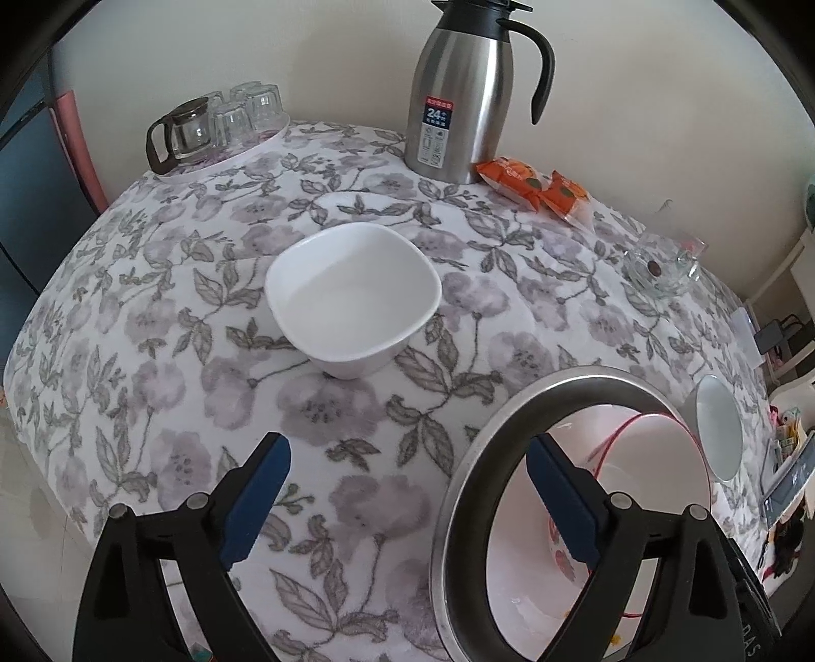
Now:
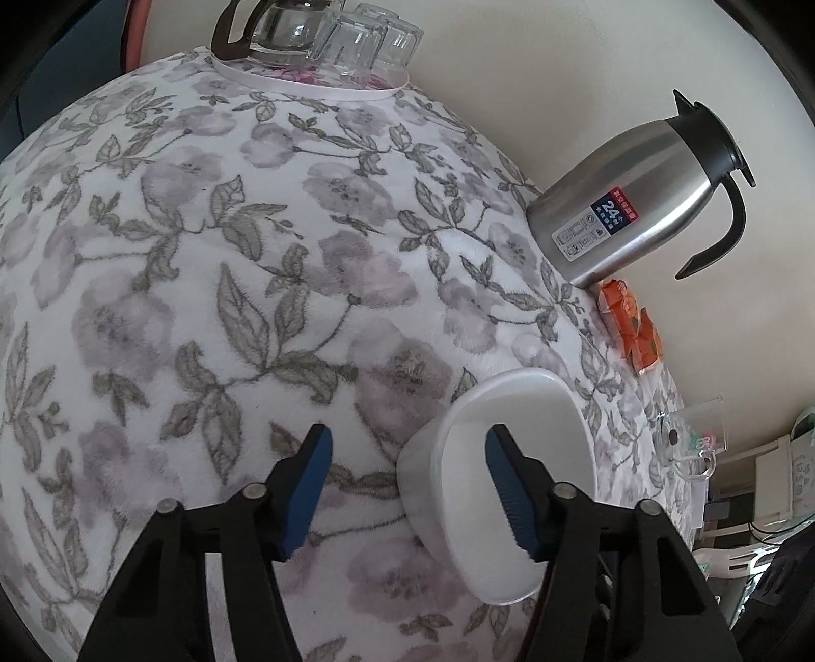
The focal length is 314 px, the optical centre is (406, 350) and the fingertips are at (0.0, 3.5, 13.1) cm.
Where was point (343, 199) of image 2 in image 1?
[254, 214]
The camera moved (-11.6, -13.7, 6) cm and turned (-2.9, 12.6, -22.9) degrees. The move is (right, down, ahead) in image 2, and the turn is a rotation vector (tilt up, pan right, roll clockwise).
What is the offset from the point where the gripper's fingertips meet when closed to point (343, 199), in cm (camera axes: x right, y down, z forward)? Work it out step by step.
Same point in image 1: (254, 214)
Lens distortion: too large to triangulate
Depth ≈ 20.7 cm
Right of the camera ≈ -4.6 cm
Down from the camera ≈ -11.0 cm
From the fingertips = (right, down, depth) - fingertips = (-4.6, -11.0, 20.7) - (0.0, 3.5, 13.1) = (-4.6, -14.5, 7.6) cm
Is that point where the fingertips would close? no
